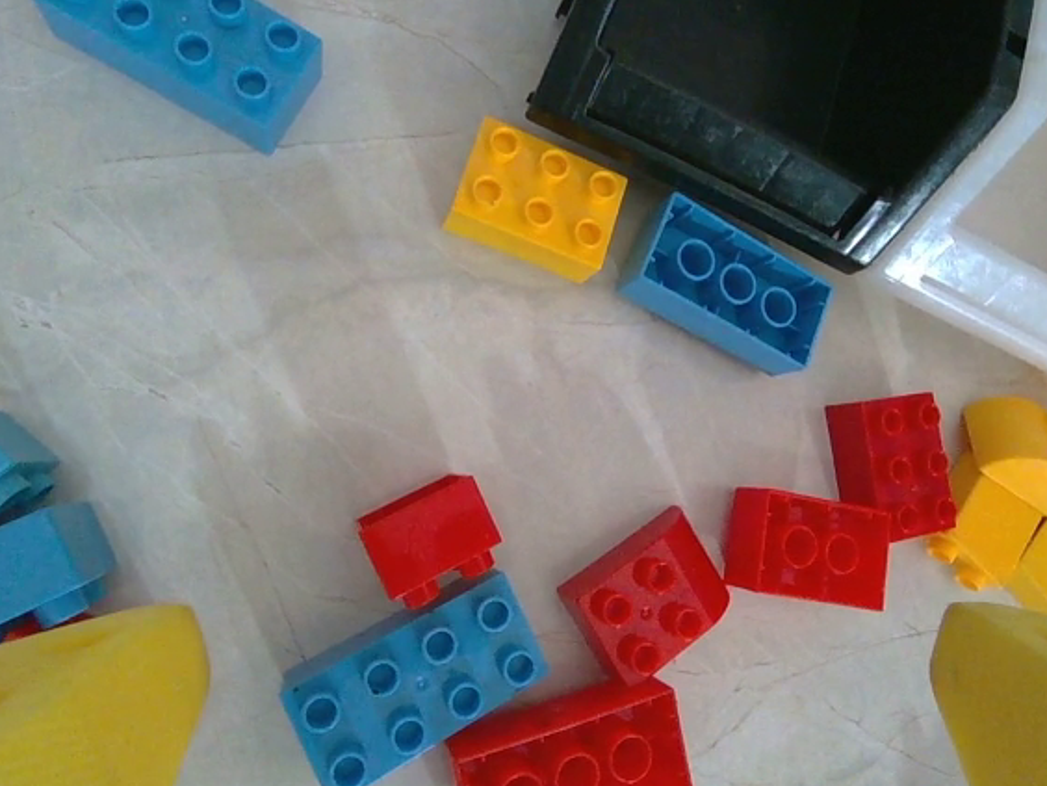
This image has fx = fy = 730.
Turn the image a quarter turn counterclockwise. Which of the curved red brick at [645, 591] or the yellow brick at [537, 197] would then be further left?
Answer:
The yellow brick
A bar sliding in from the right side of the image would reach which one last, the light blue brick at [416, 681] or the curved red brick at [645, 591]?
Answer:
The light blue brick
